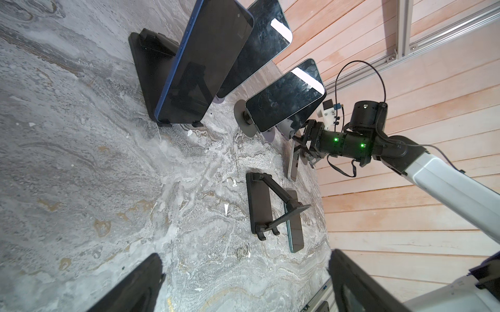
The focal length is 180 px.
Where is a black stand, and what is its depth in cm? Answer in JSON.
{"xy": [261, 182], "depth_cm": 38.8}
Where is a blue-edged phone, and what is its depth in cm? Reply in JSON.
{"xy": [217, 31], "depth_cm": 17.5}
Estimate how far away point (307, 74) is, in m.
0.32
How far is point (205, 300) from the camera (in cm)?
23.5
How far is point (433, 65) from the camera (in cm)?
61.7
